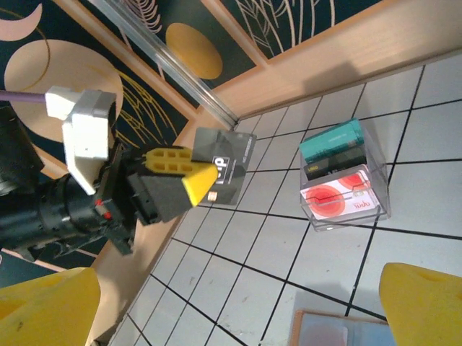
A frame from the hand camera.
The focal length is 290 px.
the dark grey card at pixel <227, 166> approach depth from the jaw tips - 6.7 in
